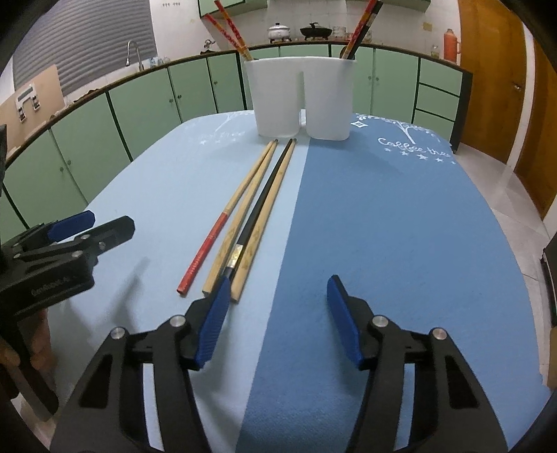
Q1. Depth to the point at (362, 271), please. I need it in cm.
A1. about 13.5 cm

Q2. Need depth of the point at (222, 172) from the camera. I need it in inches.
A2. about 9.4 in

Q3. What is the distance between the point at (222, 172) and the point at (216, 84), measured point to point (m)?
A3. about 1.857 m

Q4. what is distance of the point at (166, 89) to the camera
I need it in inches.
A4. about 44.5 in

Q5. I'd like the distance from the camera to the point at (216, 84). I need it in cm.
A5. about 154.4 cm

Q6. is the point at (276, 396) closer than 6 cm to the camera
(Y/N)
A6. N

